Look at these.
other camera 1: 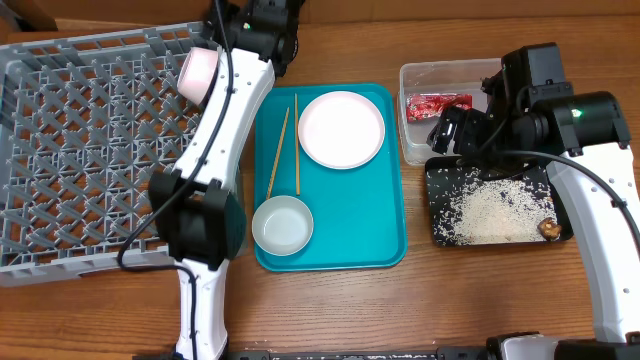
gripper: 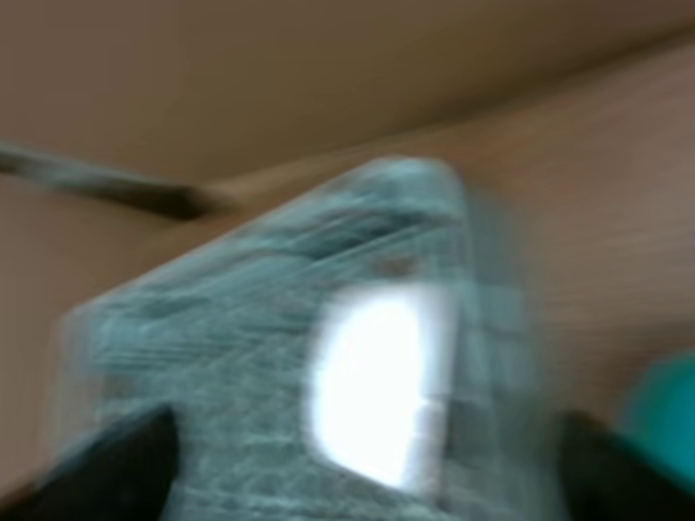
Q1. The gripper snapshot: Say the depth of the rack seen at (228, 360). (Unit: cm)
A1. 47.2 cm.

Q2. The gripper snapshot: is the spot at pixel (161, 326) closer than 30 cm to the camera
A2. No.

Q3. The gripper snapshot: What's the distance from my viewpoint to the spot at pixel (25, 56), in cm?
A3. 31.7 cm.

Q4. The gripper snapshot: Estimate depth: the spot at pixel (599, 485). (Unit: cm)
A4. 7.4 cm.

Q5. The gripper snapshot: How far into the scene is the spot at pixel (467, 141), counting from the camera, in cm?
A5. 37.0 cm.

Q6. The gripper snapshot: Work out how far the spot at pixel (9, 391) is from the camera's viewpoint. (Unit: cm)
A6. 54.1 cm.

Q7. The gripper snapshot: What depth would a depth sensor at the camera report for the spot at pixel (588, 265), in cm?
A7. 28.6 cm.

